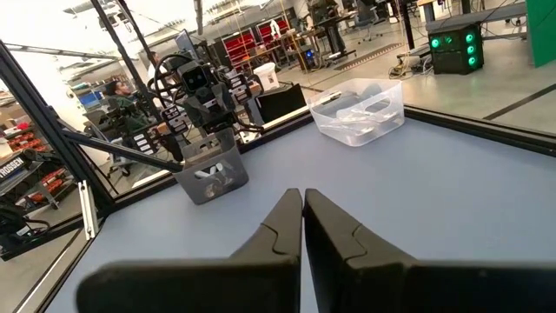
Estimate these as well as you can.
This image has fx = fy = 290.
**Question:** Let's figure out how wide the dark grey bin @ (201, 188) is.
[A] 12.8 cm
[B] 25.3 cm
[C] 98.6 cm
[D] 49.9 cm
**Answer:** A

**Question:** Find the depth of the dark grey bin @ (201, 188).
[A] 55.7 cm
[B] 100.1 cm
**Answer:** A

